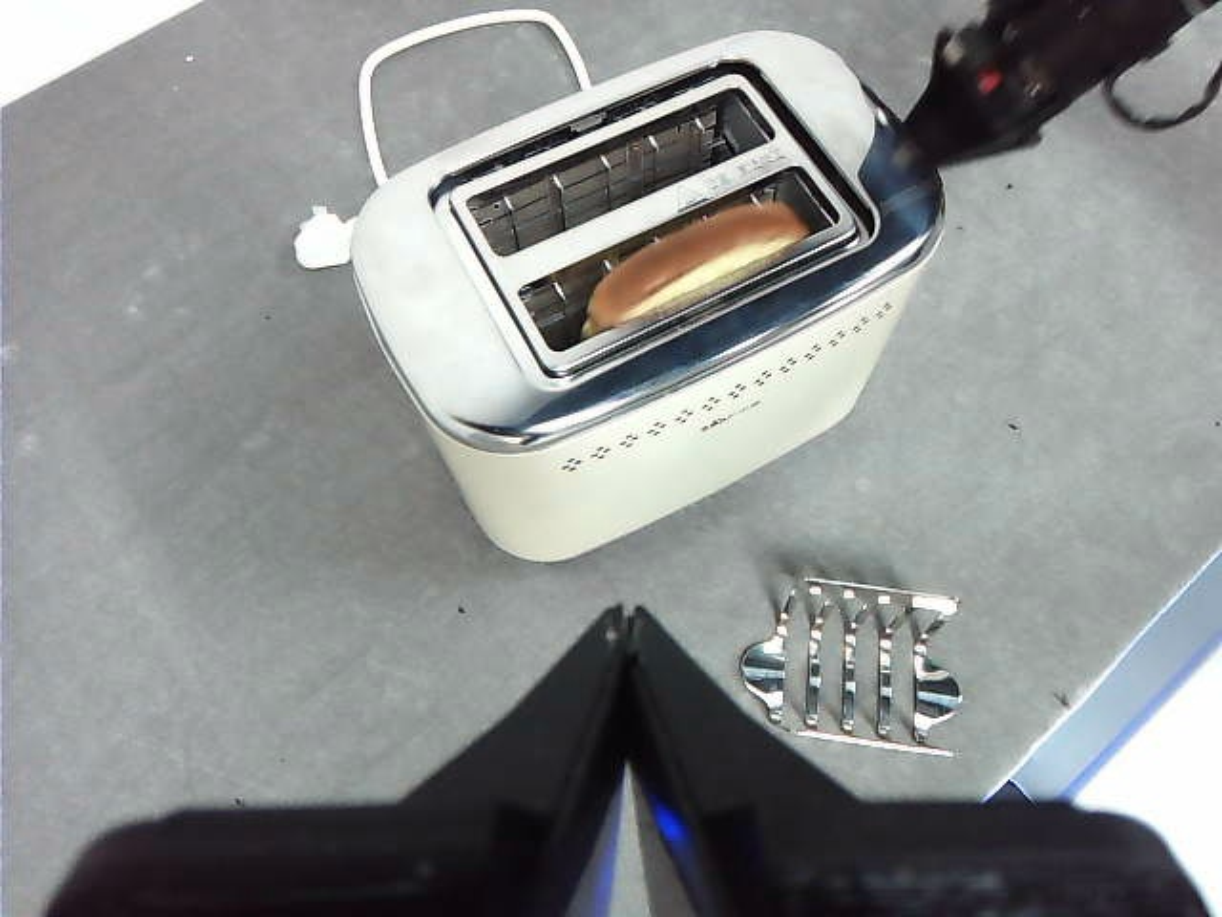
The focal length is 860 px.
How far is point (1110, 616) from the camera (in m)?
0.492
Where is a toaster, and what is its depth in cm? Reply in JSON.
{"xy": [569, 438], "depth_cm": 34.4}
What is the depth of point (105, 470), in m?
0.529
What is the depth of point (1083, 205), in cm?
60.7
